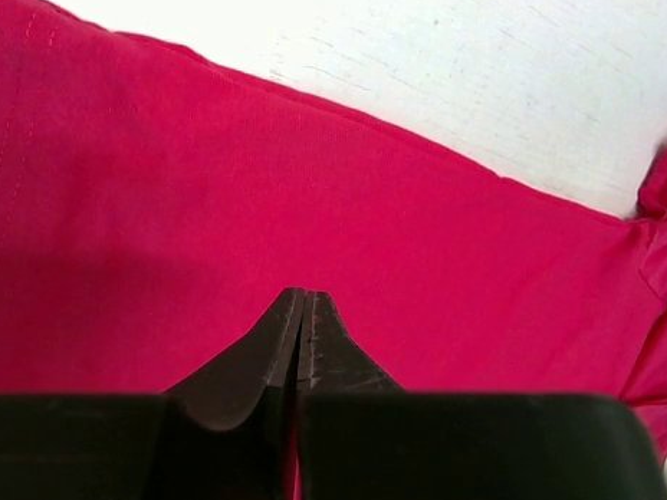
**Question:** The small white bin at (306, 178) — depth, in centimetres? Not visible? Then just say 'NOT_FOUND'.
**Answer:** NOT_FOUND

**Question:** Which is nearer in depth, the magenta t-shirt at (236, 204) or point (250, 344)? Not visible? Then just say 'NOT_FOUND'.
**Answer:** point (250, 344)

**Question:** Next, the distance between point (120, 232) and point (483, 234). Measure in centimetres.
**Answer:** Somewhere around 19.1 centimeters.

